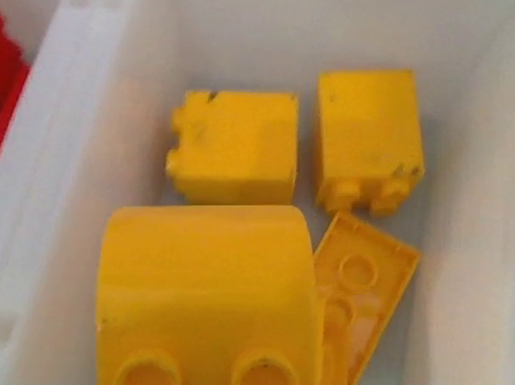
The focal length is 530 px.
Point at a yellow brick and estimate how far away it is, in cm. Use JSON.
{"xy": [207, 335], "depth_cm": 7.5}
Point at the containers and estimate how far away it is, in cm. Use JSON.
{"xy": [91, 53], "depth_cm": 13.7}
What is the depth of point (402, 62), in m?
0.172
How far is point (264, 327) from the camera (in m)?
0.075
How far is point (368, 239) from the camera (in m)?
0.179
